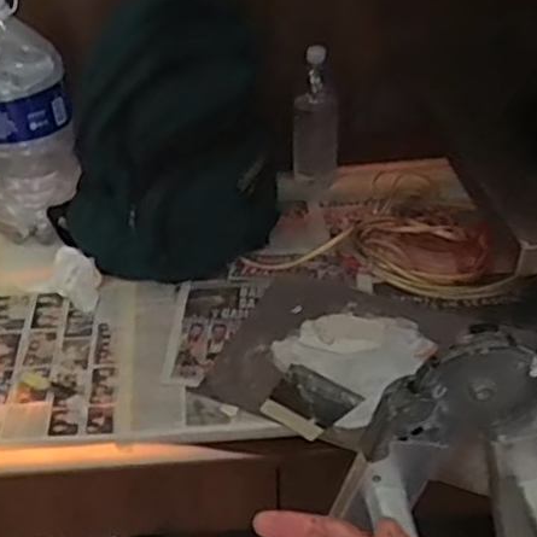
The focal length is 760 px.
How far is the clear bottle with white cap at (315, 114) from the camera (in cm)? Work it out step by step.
Endpoints: (315, 45), (315, 183)
True span ~ 24.4 cm
Apparent span = 183 - 45 = 138 px
Depth = focal length * true span / apparent span = 760 * 24.4 / 138 = 134.4 cm
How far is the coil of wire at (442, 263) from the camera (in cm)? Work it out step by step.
Endpoints: (349, 242), (516, 275)
True span ~ 26.2 cm
Apparent span = sqrt((516 - 349)**2 + (275 - 242)**2) = 170 px
Depth = focal length * true span / apparent span = 760 * 26.2 / 170 = 117.1 cm
